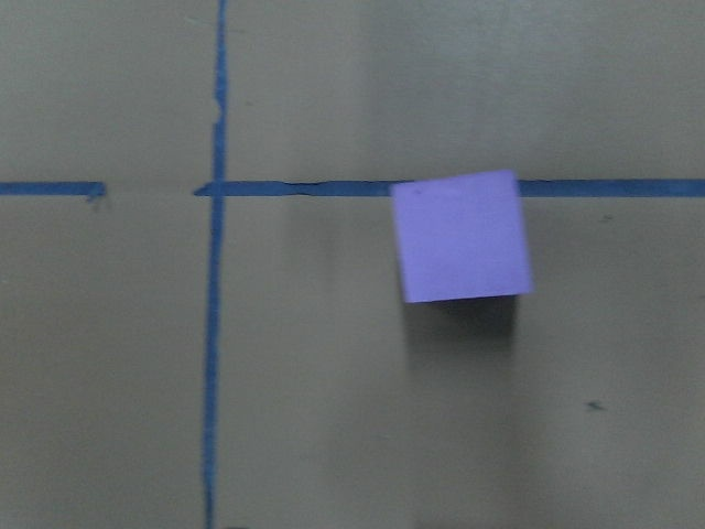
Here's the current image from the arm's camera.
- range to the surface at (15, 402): 14.5 in.
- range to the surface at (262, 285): 13.0 in.
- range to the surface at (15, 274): 14.7 in.
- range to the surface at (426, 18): 12.4 in.
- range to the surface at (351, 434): 12.4 in.
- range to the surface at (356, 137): 12.6 in.
